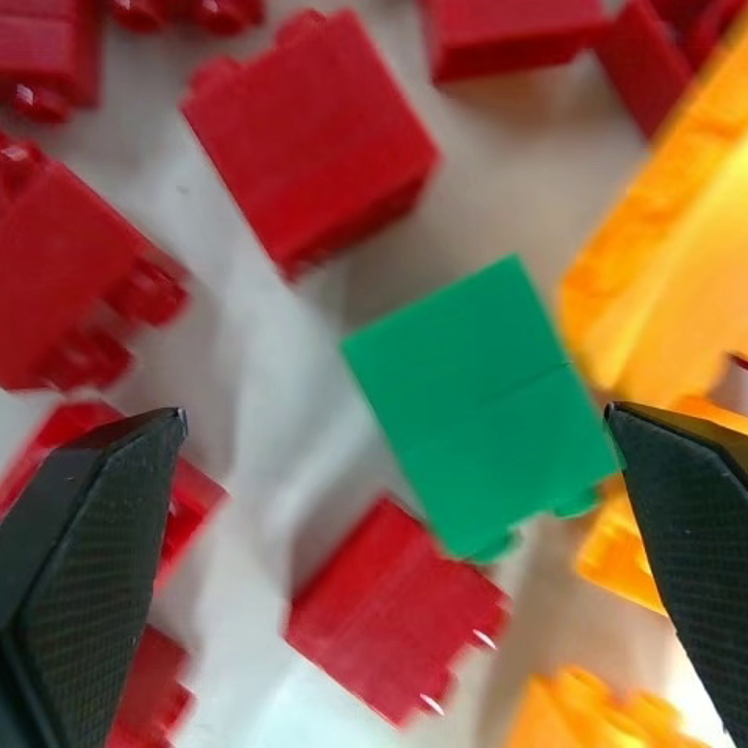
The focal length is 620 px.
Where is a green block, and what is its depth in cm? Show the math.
Location: (481, 405)
Edges: (428, 297), (535, 512)
Size in pixels = √((535 - 428)² + (512 - 297)²) = 240 px
Actual size ≈ 3.6 cm
Depth = focal length · actual size / size in pixels = 620 · 3.6 / 240 = 9.3 cm
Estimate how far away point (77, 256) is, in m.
0.094
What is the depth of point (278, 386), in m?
0.120
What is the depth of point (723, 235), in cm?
8.7
